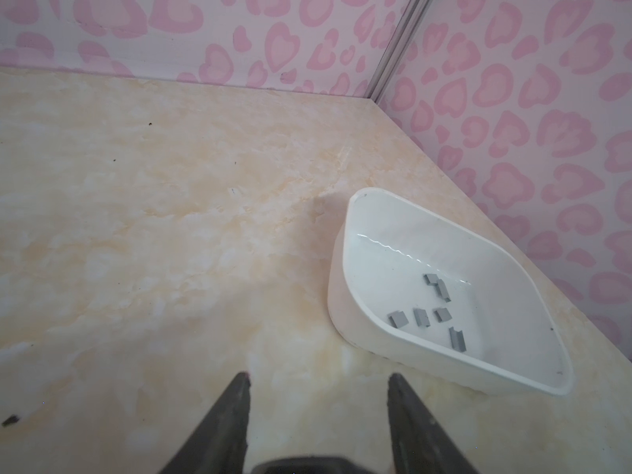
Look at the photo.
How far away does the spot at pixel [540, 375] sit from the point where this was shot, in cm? I'd say 25.5 cm.
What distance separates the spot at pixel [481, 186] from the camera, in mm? Around 579 mm.
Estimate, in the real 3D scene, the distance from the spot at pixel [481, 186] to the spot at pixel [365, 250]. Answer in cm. About 41.1 cm apart.
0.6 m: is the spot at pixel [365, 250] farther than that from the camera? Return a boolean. false
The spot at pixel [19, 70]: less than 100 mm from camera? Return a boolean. false
